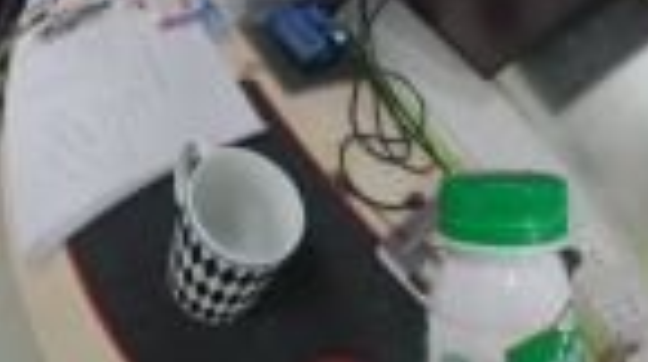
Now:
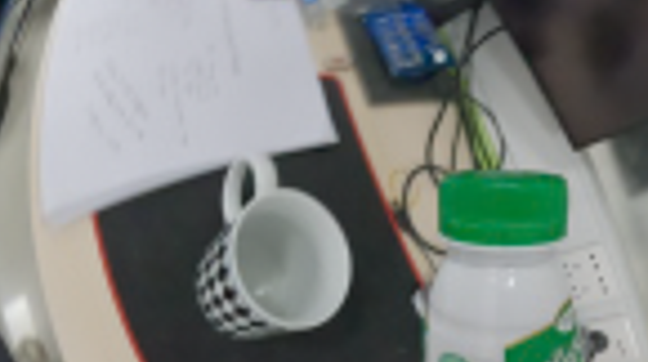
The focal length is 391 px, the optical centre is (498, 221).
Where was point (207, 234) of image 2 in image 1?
[169, 227]
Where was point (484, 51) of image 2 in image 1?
[381, 22]
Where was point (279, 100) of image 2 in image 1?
[206, 106]
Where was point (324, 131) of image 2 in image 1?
[253, 124]
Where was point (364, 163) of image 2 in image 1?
[296, 144]
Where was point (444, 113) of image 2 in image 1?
[359, 88]
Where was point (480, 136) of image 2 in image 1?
[398, 101]
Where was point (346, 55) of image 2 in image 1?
[256, 58]
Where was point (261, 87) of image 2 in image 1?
[188, 98]
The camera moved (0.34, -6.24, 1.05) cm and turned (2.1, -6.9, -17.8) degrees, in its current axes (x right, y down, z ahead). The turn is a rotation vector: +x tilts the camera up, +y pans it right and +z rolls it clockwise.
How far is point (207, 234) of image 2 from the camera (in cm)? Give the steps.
Match in image 1: (169, 227)
Lens distortion: too large to triangulate
Depth by eye: about 22.3 cm
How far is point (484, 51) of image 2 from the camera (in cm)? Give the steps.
Match in image 1: (381, 22)
Lens distortion: too large to triangulate
Depth by eye: about 54.3 cm
